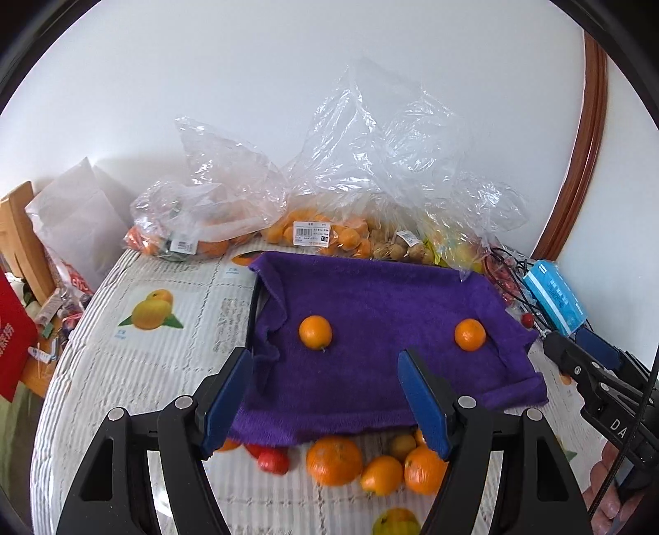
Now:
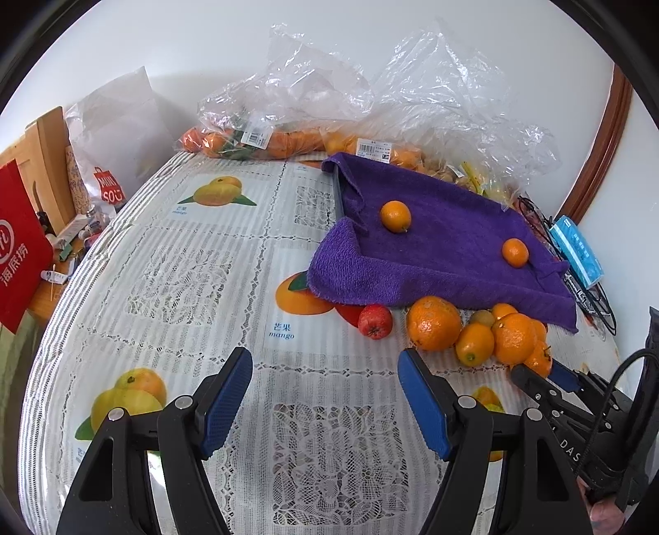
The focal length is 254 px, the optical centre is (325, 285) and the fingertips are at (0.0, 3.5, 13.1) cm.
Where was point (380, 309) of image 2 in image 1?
[273, 455]
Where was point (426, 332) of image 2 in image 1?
[318, 476]
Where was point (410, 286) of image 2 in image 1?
[306, 433]
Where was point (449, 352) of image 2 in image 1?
[353, 483]
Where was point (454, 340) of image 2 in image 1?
[359, 473]
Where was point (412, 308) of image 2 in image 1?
[310, 451]
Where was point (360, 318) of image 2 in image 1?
[258, 459]
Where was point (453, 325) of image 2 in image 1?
[344, 470]
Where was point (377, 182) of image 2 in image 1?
[310, 277]
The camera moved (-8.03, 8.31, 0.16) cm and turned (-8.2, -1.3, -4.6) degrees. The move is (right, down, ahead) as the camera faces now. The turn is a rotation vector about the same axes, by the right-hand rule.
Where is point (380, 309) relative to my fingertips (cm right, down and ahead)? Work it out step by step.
Same point in image 1: (273, 455)
Lens distortion: too large to triangulate
Depth by eye ≈ 16.9 cm
Right of the camera = (x - centre x) × depth / focal length = (380 - 325) × 16.9 / 254 = 3.7 cm
Down from the camera = (y - centre y) × depth / focal length = (309 - 285) × 16.9 / 254 = 1.6 cm
Offset = (right, down, depth) - fingertips = (3.7, 1.6, 16.9) - (0.0, 3.5, 13.1) = (3.7, -1.9, 3.8) cm
Would closing now pinch that exact spot? no
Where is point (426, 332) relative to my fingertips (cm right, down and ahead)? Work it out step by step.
Same point in image 1: (318, 476)
Lens distortion: too large to triangulate
Depth by eye ≈ 16.1 cm
Right of the camera ≈ 6.9 cm
Down from the camera ≈ 3.2 cm
Offset = (right, down, depth) - fingertips = (6.9, 3.2, 16.1) - (0.0, 3.5, 13.1) = (6.9, -0.3, 3.0) cm
Would closing now pinch that exact spot? no
